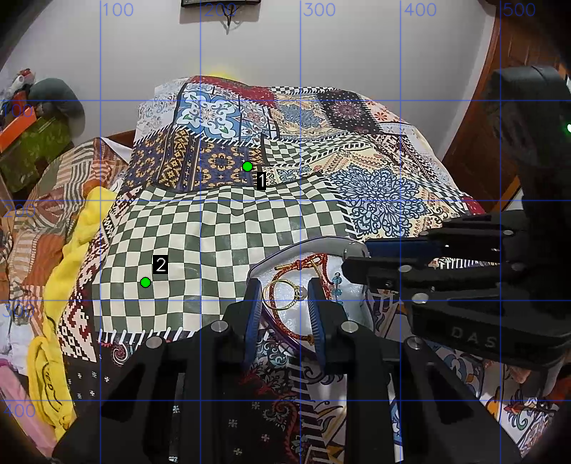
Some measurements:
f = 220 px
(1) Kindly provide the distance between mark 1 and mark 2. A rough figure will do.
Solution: The distance is about 23 centimeters.
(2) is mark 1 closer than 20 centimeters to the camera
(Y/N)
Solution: N
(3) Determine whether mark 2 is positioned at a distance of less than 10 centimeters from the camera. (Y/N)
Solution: N
